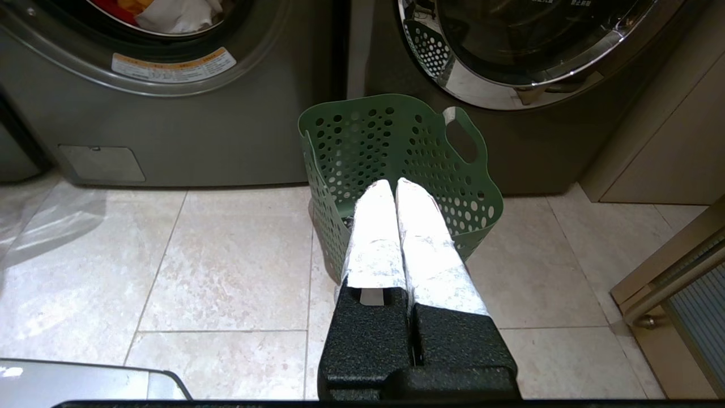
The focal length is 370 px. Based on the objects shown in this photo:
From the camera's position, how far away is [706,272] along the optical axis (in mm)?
601

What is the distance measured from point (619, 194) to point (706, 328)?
45.3cm

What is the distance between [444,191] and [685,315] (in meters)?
0.513

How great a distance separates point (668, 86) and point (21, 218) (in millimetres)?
1502

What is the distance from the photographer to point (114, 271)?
79.5 cm

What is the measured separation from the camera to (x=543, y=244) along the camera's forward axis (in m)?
0.948

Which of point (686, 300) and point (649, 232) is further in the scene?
point (649, 232)

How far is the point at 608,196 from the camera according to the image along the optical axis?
1.030 meters

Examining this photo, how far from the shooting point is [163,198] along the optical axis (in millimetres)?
938

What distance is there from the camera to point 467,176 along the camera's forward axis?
26.92 inches

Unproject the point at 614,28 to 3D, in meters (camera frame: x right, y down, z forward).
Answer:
(0.477, -0.336, 0.697)

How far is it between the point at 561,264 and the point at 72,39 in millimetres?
1162

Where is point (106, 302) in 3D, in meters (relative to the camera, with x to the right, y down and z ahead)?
(-0.527, 0.200, 0.749)

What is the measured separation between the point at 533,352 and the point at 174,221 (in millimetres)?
868

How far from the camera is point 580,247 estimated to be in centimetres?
95.2

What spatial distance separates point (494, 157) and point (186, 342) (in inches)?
31.35

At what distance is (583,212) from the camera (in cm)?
103.0

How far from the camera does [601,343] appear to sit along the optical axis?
0.792 meters

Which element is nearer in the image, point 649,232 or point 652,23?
point 652,23

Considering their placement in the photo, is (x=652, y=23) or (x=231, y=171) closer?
(x=652, y=23)

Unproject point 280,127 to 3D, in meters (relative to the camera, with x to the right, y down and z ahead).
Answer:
(-0.194, -0.179, 0.848)
